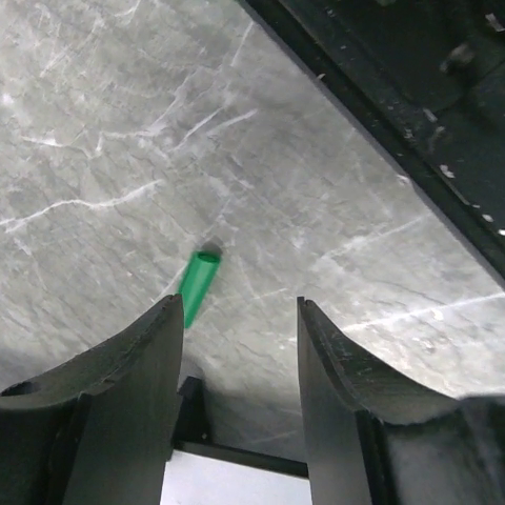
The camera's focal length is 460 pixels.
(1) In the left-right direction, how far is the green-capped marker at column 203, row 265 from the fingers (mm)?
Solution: 19 mm to the left
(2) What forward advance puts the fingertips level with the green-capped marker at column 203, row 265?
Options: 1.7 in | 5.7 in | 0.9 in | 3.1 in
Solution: 1.7 in
